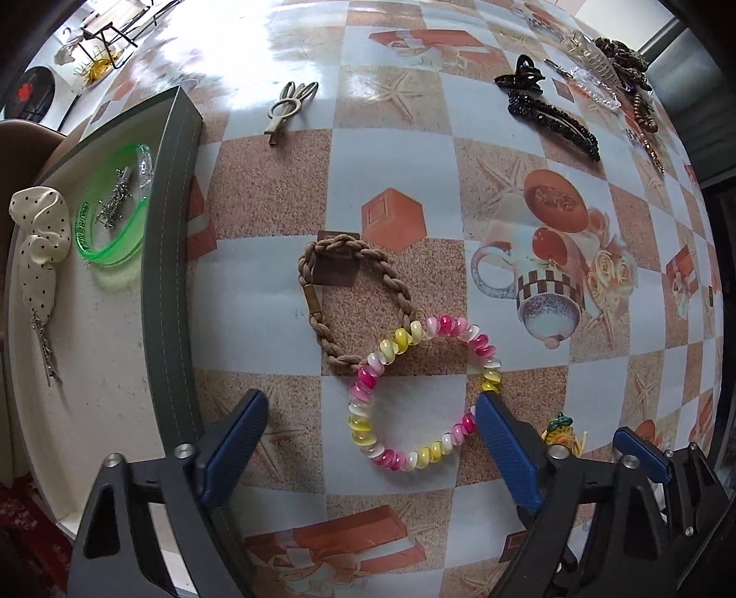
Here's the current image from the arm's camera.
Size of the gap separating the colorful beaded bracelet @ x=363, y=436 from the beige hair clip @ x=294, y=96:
116 millimetres
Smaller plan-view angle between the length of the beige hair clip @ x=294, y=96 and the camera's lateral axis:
77 degrees
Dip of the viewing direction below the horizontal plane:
84 degrees
